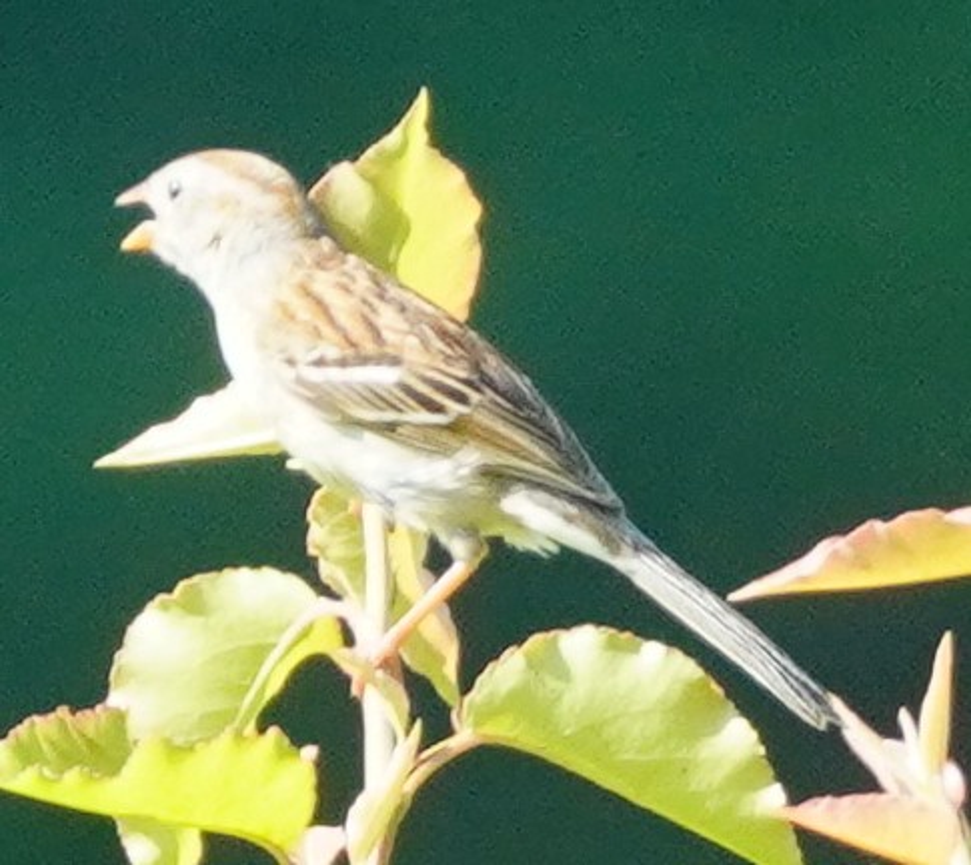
**How far does the plant stem at (x=375, y=631) lie from the point of view of this shot?**
~55.3 centimetres

**How much farther from the viewer is the surface at (x=399, y=391) than the surface at (x=255, y=623)?**
~27.7 centimetres

**I want to know how far the plant stem at (x=375, y=631) is from the surface at (x=443, y=347).**
~27.3 centimetres

**distance camera the green leaf at (x=217, y=651)**
~56.5 centimetres

